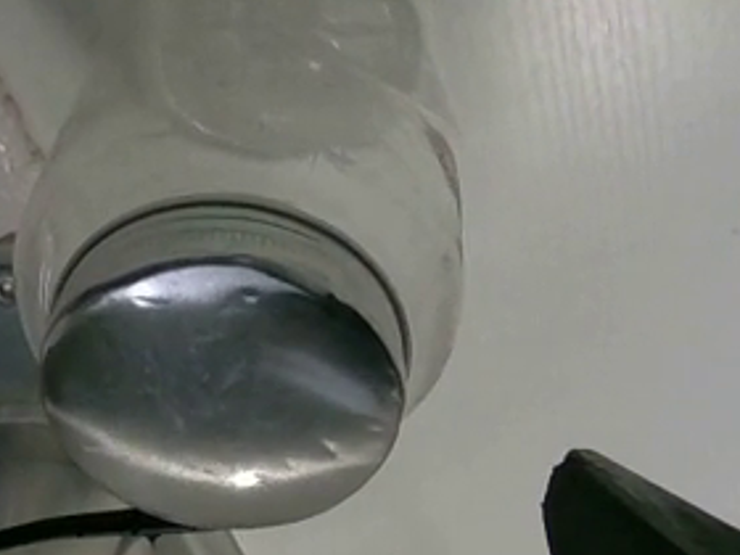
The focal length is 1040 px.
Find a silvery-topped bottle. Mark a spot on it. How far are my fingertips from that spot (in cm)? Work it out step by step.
Where the fingertips would meet: pixel (245, 468), depth: about 14.9 cm
Silvery-topped bottle: pixel (233, 334), depth: about 13.8 cm
Forward = object depth - fingertip depth = 13.8 - 14.9 = -1.1 cm
Right of the fingertips: about -0.1 cm
Down from the fingertips: about -1.9 cm
Distance = sqrt(forward^2 + right^2 + down^2) = sqrt((-1.1)^2 + (-0.1)^2 + (-1.9)^2) = 2.2 cm
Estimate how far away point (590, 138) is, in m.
0.254
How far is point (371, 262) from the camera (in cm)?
14.3
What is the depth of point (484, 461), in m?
0.324
